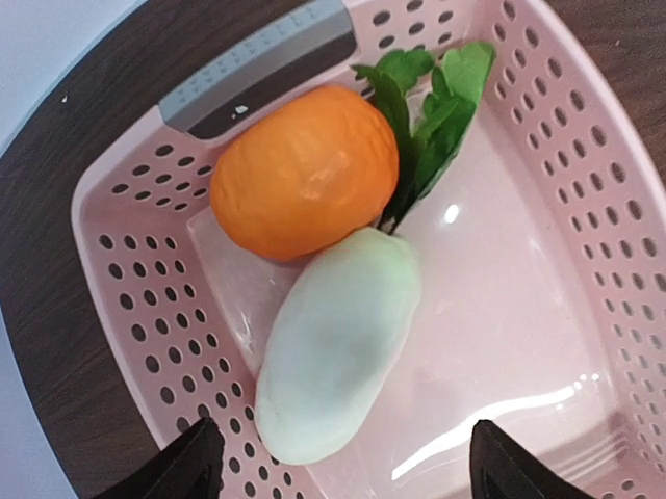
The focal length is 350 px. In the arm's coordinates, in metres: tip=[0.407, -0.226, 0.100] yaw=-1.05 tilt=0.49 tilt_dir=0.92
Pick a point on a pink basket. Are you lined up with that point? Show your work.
Pink basket: at (537, 337)
Where the gripper would land: (368, 390)
Error right in the image ≈ 0.085 m
Error up in the image ≈ 0.014 m
Image right, in the arm's axes = (cos(yaw), sin(yaw)) = (cos(-1.05), sin(-1.05)) = (0.498, -0.867)
Image up, in the arm's axes = (-sin(yaw), cos(yaw)) = (0.867, 0.498)
Move = error right × image right + error up × image up = 0.085 × (0.498, -0.867) + 0.014 × (0.867, 0.498) = (0.054, -0.067) m
Target = tip + move = (0.407, -0.226) + (0.054, -0.067) = (0.461, -0.293) m
Distance to move = √(0.054² + (-0.067)²) = 0.086 m
Lined up (within 0.02 m)? 0.086 ≥ 0.02, so no
